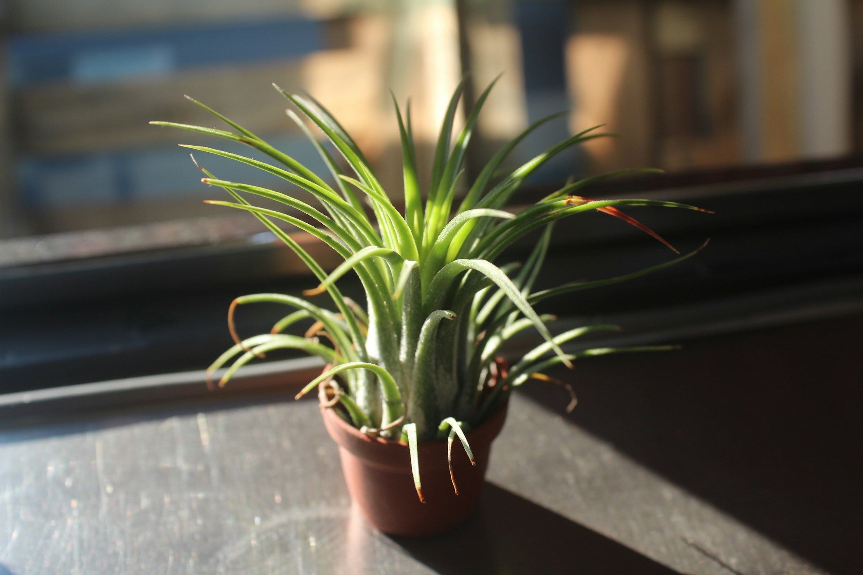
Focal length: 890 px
Let me know the depth of the terracotta pot. Report lengths in meters. Format: JSON
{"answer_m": 0.289}

Please, the length of the pot rim, in meters? Format: JSON
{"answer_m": 0.058}

the depth at the green leaf near 610,279, in meters? Format: JSON
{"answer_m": 0.277}

